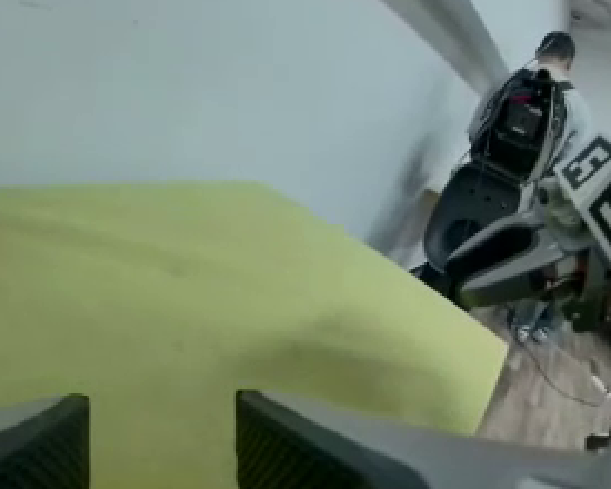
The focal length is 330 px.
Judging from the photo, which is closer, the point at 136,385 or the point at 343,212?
the point at 136,385

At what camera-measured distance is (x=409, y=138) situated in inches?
57.61

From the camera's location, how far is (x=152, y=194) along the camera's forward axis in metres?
0.52

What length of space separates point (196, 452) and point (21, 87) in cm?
56.8

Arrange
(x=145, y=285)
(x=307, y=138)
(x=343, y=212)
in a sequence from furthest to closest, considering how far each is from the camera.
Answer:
(x=343, y=212) > (x=307, y=138) > (x=145, y=285)

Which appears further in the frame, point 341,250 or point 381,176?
point 381,176

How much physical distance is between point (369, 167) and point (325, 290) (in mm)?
939

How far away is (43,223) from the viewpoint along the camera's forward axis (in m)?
0.33

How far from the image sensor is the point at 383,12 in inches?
38.00

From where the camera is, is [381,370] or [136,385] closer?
[136,385]

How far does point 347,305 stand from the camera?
45.4cm

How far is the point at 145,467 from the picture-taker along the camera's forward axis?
0.562ft

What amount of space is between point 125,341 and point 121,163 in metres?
0.45

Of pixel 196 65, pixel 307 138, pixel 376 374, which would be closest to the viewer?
pixel 376 374

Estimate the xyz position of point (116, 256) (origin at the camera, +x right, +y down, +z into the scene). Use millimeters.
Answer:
(-210, 15, 338)

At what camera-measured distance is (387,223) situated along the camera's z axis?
1.72 m

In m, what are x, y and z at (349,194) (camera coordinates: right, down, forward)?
(0.165, -0.181, 1.290)

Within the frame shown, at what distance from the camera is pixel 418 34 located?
117.1 cm

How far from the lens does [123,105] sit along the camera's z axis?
51.9cm

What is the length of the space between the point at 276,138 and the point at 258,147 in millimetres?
62

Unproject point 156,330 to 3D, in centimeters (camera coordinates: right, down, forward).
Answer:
(-12.9, 8.0, 27.6)

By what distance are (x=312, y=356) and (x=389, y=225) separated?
4.878 ft

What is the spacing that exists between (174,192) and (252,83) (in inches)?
13.37
